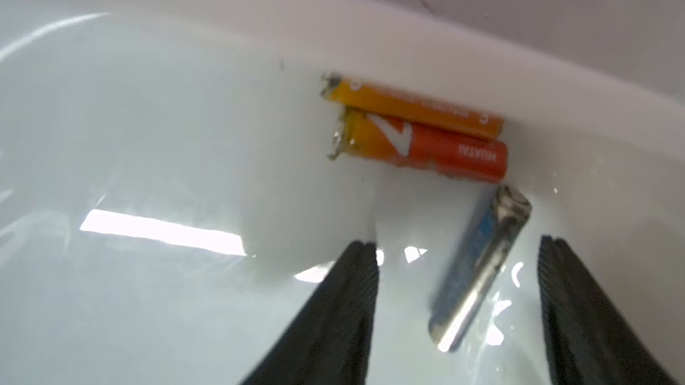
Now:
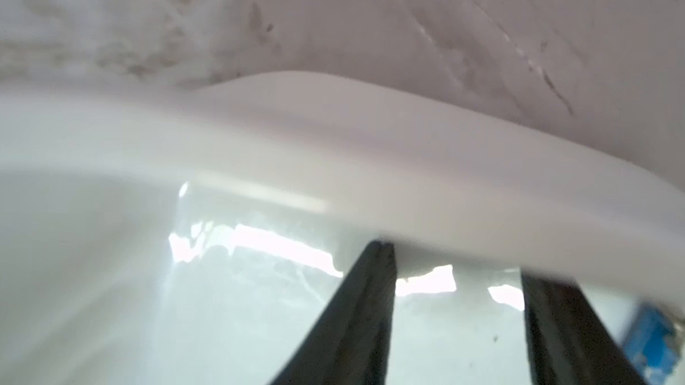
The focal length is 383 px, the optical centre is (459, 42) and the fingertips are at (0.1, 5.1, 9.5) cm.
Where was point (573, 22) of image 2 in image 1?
out of view
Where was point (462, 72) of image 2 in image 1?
out of view
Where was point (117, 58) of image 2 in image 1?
out of view
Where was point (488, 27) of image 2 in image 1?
out of view
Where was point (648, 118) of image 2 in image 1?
[511, 25]
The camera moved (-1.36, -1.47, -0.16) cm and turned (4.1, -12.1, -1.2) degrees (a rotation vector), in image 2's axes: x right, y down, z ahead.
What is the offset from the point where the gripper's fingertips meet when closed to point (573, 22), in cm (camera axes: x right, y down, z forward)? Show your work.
Same point in image 1: out of view, so can't triangulate
Depth by eye ~ 9.5 cm
Right of the camera = (x - centre x) * depth / focal length = (573 - 459) * 9.5 / 383 = 2.8 cm
Down from the camera = (y - centre y) * depth / focal length = (22 - 42) * 9.5 / 383 = -0.5 cm
Offset = (right, down, depth) - fingertips = (2.8, -0.5, 9.5) - (0.1, 5.1, 9.5) = (2.7, -5.6, 0.0) cm
Between the fingers? no
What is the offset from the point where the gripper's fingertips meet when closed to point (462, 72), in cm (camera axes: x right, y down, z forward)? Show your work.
Same point in image 1: out of view, so can't triangulate
Depth by eye ~ 9.5 cm
Right of the camera = (x - centre x) * depth / focal length = (462 - 459) * 9.5 / 383 = 0.1 cm
Down from the camera = (y - centre y) * depth / focal length = (72 - 42) * 9.5 / 383 = 0.7 cm
Offset = (right, down, depth) - fingertips = (0.1, 0.7, 9.5) - (0.1, 5.1, 9.5) = (0.0, -4.4, 0.0) cm
Between the fingers? no
